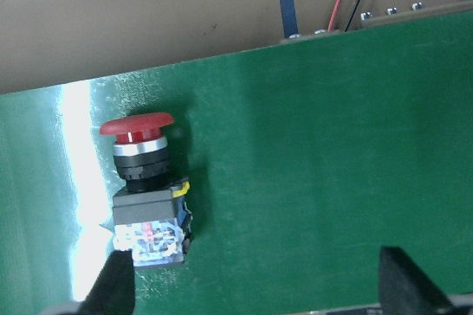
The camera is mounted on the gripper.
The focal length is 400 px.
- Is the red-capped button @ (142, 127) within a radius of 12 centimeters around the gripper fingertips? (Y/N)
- Y
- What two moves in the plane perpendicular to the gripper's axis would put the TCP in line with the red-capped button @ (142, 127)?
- left 5.6 centimeters, then up 4.3 centimeters
